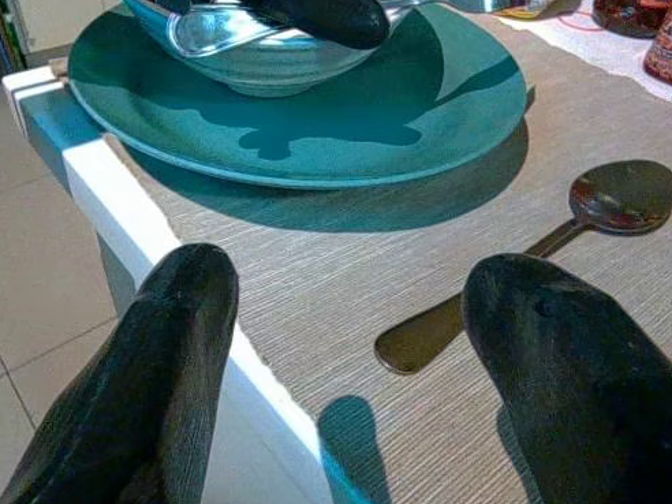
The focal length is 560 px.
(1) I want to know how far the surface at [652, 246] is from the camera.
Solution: The surface at [652, 246] sits about 25.2 centimetres away.
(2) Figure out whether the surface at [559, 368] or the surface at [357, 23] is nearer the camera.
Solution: I'd say the surface at [559, 368].
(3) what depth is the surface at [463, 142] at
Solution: Close to 25.7 centimetres.
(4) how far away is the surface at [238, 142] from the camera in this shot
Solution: I'd estimate 27.3 centimetres.
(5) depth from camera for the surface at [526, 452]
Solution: I'd estimate 8.8 centimetres.
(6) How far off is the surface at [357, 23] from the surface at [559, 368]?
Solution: About 17.7 centimetres, straight-line.
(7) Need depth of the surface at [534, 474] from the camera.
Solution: Looks like 8.5 centimetres.
